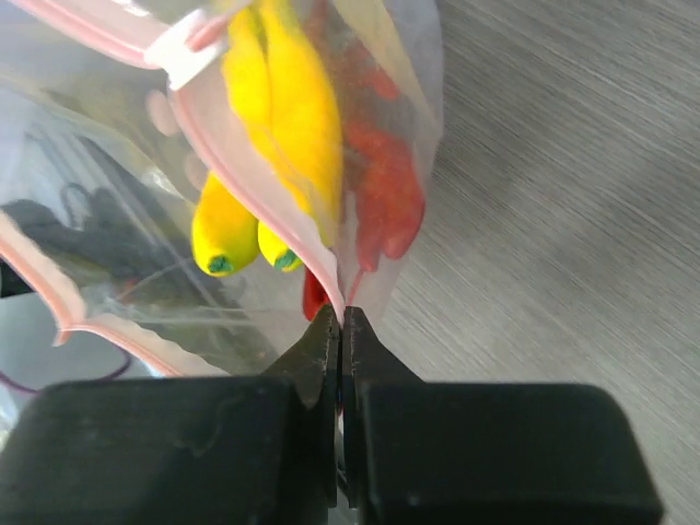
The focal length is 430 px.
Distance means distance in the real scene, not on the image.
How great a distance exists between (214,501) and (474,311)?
30.0cm

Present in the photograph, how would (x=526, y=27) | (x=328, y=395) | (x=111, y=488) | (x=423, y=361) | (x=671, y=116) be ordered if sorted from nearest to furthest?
1. (x=111, y=488)
2. (x=328, y=395)
3. (x=671, y=116)
4. (x=526, y=27)
5. (x=423, y=361)

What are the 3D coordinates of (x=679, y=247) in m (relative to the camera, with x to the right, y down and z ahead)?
(0.192, -0.008, 0.248)

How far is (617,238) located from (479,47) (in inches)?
6.32

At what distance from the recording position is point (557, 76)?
0.907 feet

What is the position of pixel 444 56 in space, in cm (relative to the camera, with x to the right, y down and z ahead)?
(6.8, -15.1, 31.3)

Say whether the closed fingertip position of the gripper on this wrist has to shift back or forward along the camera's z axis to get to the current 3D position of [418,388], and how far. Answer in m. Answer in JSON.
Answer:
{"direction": "back", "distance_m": 0.114}

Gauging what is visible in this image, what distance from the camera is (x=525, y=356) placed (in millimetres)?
296

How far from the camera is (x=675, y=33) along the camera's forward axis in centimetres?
24.4

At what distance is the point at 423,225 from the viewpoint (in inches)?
12.93

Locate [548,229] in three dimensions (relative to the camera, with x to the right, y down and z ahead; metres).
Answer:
(0.131, -0.022, 0.284)

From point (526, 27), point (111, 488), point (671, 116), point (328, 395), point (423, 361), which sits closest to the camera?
point (111, 488)

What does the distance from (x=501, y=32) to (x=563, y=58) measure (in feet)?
0.154

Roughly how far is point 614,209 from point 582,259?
36mm

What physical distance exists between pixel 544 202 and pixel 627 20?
0.382 feet

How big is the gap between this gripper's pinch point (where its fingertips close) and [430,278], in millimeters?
190

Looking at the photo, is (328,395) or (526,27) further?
(526,27)

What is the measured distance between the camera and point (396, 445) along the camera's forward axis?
33mm

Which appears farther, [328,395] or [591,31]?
[591,31]

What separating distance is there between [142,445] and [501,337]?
0.985 ft

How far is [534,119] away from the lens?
0.935 ft

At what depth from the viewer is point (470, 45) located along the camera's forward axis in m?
0.304

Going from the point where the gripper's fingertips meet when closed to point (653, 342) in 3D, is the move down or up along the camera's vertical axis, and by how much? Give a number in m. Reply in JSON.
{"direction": "down", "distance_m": 0.031}

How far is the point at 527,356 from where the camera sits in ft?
0.967

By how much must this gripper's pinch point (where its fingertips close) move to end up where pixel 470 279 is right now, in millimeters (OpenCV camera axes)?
(90, -5, 163)

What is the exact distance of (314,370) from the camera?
8.6 centimetres
